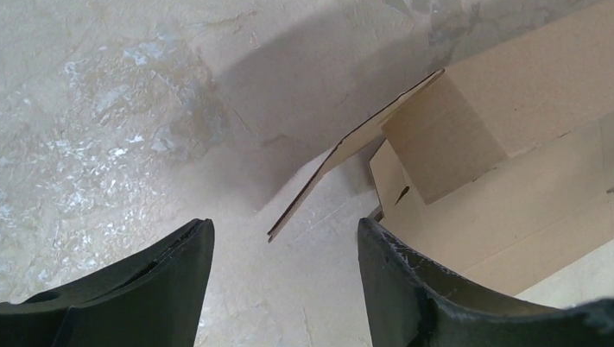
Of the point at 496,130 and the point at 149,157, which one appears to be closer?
the point at 496,130

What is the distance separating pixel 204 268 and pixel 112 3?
165 millimetres

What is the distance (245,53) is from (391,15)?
0.10 metres

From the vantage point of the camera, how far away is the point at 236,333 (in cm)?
26.4

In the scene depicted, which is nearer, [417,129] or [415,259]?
[415,259]

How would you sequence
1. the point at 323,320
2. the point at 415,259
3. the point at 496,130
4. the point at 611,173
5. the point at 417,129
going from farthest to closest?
the point at 611,173 > the point at 323,320 > the point at 417,129 > the point at 496,130 > the point at 415,259

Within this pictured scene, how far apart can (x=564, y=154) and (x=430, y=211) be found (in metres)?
0.14

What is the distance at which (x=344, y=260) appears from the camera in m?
0.28

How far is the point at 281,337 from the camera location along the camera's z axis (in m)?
0.28

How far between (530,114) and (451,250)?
0.17 m

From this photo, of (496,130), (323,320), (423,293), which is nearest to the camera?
(423,293)

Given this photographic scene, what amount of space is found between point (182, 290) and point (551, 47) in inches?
7.37

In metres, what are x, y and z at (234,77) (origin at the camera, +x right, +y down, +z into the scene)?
(-0.046, -0.060, 0.231)

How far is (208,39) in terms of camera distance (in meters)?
0.22

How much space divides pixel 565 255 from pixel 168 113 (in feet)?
1.19

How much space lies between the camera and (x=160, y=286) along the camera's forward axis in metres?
0.09

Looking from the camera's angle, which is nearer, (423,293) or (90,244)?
(423,293)

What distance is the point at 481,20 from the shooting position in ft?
0.90

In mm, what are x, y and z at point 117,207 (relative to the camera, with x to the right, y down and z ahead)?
(-116, 21, 226)

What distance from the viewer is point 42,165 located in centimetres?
21.0

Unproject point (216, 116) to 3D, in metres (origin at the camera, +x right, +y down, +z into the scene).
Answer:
(-0.057, -0.036, 0.232)

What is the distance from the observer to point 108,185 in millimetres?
222

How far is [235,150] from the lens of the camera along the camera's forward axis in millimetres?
240
